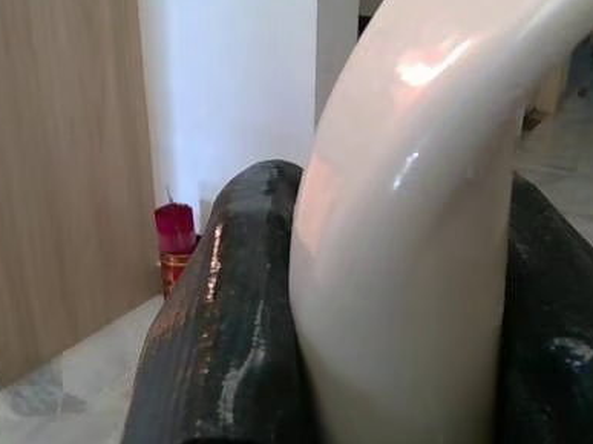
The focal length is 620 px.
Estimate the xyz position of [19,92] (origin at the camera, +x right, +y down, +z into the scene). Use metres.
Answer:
(-0.483, -0.226, 1.054)

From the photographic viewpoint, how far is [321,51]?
103.1 cm

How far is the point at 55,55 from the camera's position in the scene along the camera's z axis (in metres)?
1.09

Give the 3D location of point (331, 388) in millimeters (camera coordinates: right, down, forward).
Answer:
(3, 16, 62)

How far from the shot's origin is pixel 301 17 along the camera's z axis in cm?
101.7

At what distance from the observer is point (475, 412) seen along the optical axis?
0.06m

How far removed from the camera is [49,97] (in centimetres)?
110.4

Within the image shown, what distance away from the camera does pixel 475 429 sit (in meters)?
0.07

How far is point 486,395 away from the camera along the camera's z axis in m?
0.07

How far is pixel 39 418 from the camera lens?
112.1 centimetres

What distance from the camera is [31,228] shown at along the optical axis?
1.15 metres
